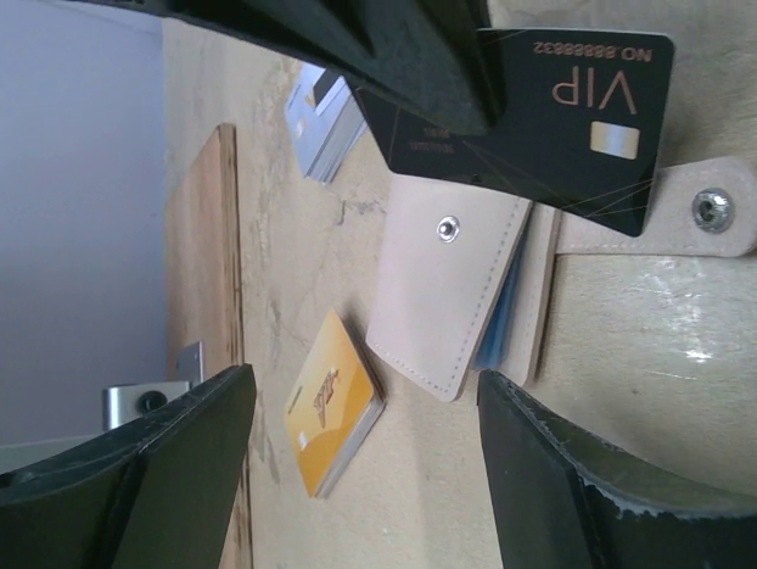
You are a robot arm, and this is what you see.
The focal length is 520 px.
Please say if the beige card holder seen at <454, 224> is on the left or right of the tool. right
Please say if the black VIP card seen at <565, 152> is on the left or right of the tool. right
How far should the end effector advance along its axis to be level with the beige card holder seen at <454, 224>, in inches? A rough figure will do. 2 inches
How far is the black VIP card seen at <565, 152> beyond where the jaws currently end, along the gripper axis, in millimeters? 35 millimeters
